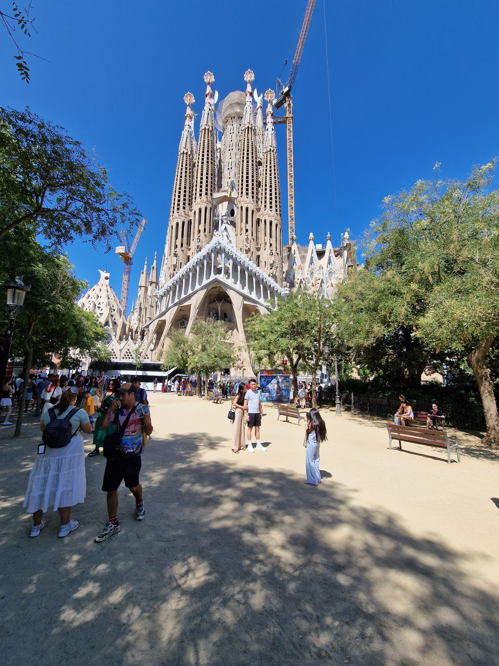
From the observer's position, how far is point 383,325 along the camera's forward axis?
1138 cm

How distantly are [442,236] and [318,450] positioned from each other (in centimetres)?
912

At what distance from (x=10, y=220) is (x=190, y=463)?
271 inches

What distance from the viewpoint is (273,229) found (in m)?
49.3

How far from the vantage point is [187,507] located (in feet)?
12.4

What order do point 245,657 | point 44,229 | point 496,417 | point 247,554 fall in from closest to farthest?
1. point 245,657
2. point 247,554
3. point 44,229
4. point 496,417

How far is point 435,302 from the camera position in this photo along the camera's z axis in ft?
27.3

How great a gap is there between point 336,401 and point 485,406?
24.6ft

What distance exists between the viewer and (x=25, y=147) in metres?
5.73

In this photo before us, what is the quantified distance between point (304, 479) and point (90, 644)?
3714mm

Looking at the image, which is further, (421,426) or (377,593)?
(421,426)

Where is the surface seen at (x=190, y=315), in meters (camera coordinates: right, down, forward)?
(-7.71, -2.32, 38.00)

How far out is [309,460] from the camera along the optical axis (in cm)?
469

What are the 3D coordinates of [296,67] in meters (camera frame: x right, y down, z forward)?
(11.37, -64.04, 70.62)

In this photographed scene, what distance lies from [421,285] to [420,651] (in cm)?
1048

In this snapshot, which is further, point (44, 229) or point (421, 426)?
point (421, 426)

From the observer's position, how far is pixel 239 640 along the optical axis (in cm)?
193

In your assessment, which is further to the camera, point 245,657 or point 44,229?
point 44,229

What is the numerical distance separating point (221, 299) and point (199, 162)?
26993mm

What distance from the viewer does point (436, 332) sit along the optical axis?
25.2 feet

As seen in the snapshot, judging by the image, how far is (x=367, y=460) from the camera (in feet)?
20.6

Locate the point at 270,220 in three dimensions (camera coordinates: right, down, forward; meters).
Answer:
(3.64, -19.16, 49.78)

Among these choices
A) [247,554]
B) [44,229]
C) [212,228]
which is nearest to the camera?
[247,554]
